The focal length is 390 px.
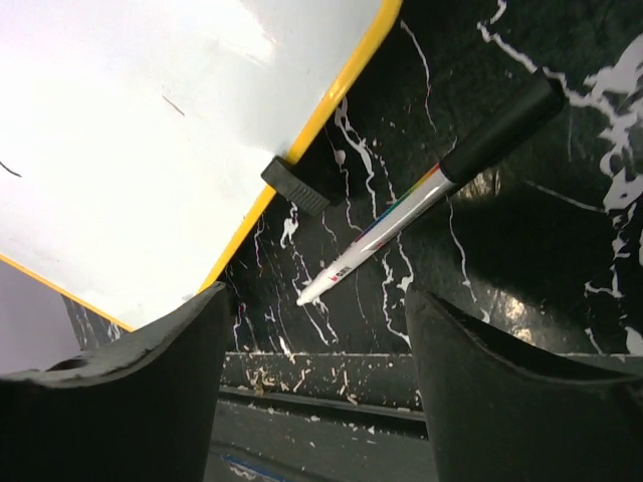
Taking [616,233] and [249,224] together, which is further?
[249,224]

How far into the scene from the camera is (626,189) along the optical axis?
0.115 metres

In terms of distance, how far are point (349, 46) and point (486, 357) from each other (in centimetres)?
10.5

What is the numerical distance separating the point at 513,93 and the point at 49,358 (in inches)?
32.46

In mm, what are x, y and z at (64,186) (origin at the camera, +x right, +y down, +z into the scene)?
(-152, -34, 226)

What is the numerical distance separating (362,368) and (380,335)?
0.105ft

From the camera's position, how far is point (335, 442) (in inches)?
9.71

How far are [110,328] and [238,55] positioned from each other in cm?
51.2

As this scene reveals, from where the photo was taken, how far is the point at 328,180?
18.8 centimetres

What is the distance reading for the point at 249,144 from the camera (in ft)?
0.549

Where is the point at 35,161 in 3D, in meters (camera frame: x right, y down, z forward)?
(-0.163, -0.047, 0.218)

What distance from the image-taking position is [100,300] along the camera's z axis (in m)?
0.317

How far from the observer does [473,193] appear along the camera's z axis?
0.148 m

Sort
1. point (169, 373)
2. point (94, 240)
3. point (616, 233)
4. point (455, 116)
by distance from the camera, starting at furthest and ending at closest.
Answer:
point (94, 240) → point (455, 116) → point (616, 233) → point (169, 373)

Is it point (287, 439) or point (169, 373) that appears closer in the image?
point (169, 373)

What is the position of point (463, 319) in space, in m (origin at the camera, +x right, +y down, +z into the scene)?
(0.036, 0.019, 0.102)

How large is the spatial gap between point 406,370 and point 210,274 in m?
0.128

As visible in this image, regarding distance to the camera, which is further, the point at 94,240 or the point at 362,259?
the point at 94,240

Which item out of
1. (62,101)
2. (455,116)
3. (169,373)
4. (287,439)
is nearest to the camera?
(169,373)

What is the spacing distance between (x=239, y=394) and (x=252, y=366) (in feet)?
0.143

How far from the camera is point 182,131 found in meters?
0.173

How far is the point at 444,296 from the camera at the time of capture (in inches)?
6.62

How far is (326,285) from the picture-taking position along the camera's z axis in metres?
0.211
